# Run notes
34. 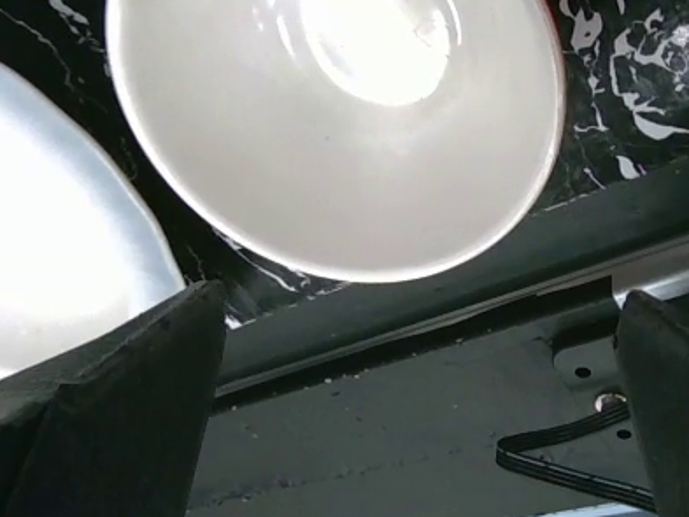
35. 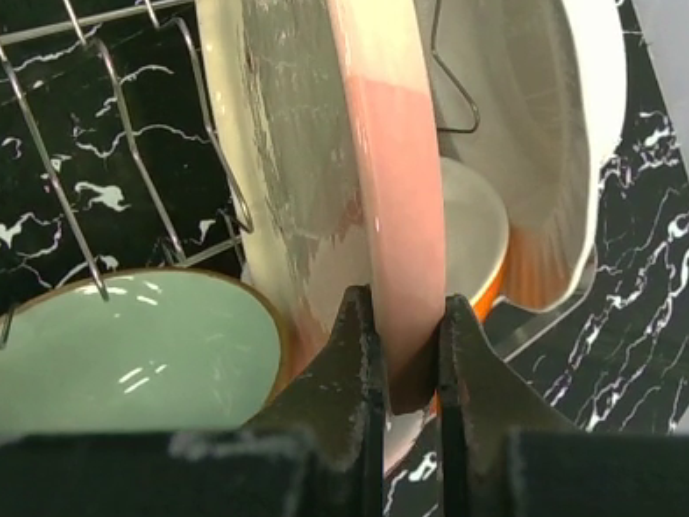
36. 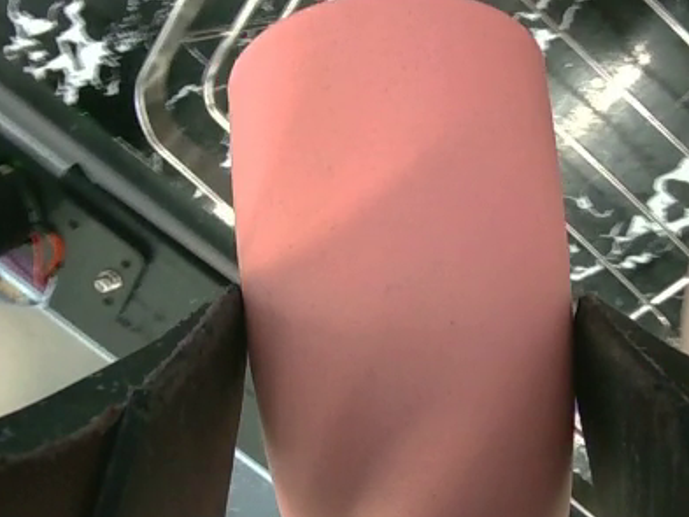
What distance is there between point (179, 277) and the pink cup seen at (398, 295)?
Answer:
As the crow flies, point (179, 277) to the pink cup seen at (398, 295) is 34.3 centimeters.
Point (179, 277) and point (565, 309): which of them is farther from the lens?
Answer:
As for point (179, 277) and point (565, 309), the farther away is point (179, 277).
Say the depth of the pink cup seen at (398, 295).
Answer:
From where the picture was taken, the pink cup seen at (398, 295) is about 11.9 centimeters away.
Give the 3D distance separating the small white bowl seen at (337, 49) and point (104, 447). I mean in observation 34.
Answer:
The distance separating the small white bowl seen at (337, 49) and point (104, 447) is roughly 14.7 centimeters.
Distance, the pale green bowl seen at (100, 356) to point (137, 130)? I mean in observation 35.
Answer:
The Euclidean distance from the pale green bowl seen at (100, 356) to point (137, 130) measures 10.6 centimeters.
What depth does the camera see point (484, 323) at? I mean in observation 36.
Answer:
The distance from the camera to point (484, 323) is 11.9 centimeters.
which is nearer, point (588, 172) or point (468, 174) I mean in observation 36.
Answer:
Weighing point (588, 172) against point (468, 174) for camera distance, the nearer is point (468, 174).
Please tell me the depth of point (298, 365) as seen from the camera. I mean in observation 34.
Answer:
As far as I can tell, point (298, 365) is 33.5 centimeters from the camera.
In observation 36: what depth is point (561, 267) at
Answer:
Point (561, 267) appears at a camera distance of 13.4 centimeters.
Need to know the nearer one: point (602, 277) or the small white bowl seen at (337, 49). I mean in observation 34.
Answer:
In the comparison between point (602, 277) and the small white bowl seen at (337, 49), the closer to the camera is the small white bowl seen at (337, 49).
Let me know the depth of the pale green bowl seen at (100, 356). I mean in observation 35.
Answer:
In camera coordinates, the pale green bowl seen at (100, 356) has a depth of 27.7 centimeters.
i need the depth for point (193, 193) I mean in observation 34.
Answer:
The estimated depth of point (193, 193) from the camera is 20.3 centimeters.
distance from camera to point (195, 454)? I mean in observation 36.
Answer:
From where the picture was taken, point (195, 454) is about 10.2 centimeters away.
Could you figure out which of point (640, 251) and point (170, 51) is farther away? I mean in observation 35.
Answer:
Comparing point (640, 251) with point (170, 51), the object at greater depth is point (640, 251).
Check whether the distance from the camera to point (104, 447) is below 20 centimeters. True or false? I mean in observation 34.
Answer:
true
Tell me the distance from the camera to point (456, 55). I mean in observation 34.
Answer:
Point (456, 55) sits 19.7 centimeters from the camera.
